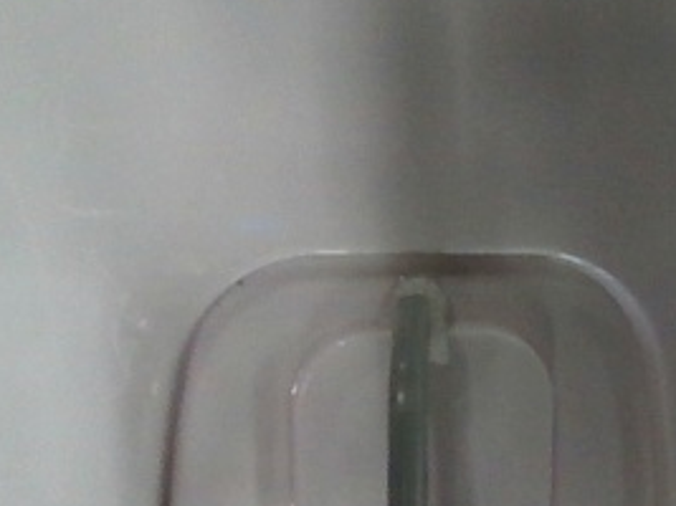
Checking: how far is the thin upright handle at [411, 438] from my camera right now? Reply in plain English.
The thin upright handle at [411, 438] is at a depth of 6.9 inches.

Please report the distance between the lens and pixel [302, 72]. Reply in plain English.
As far as I can tell, pixel [302, 72] is 7.5 inches from the camera.

From the camera, how far is pixel [358, 497]? Reply in plain English.
The depth of pixel [358, 497] is 7.6 inches.

distance from camera to pixel [31, 444]? Reply in plain English.
Relative to the camera, pixel [31, 444] sits at a depth of 7.6 inches.

From this vantage point, how far off is pixel [626, 155]? Reply in plain English.
The distance from the camera to pixel [626, 155] is 7.5 inches.

